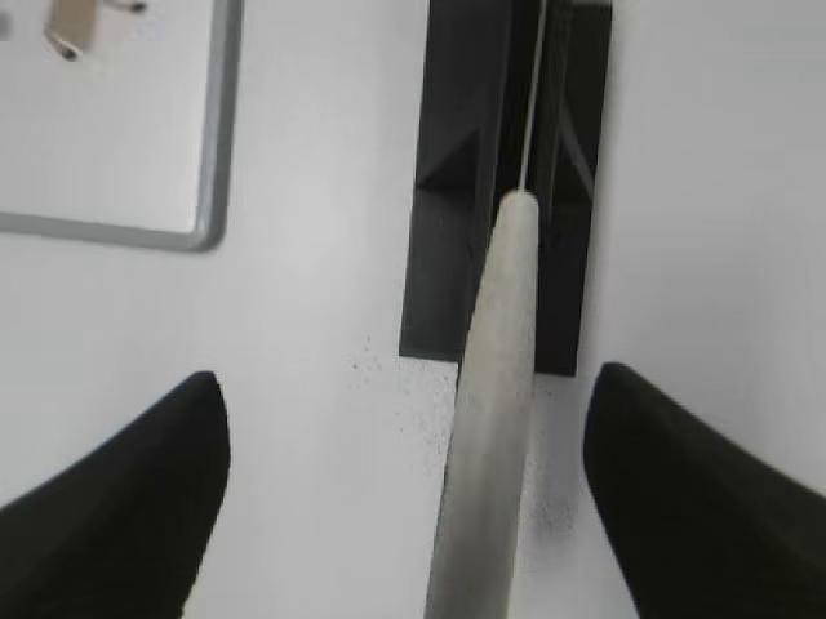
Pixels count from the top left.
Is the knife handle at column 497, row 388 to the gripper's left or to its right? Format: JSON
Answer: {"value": "right"}
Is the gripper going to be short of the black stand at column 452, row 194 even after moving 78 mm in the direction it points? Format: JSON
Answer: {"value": true}
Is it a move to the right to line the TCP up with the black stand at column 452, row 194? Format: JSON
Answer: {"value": true}
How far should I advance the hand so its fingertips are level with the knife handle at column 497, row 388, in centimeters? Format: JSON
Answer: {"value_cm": 2.1}
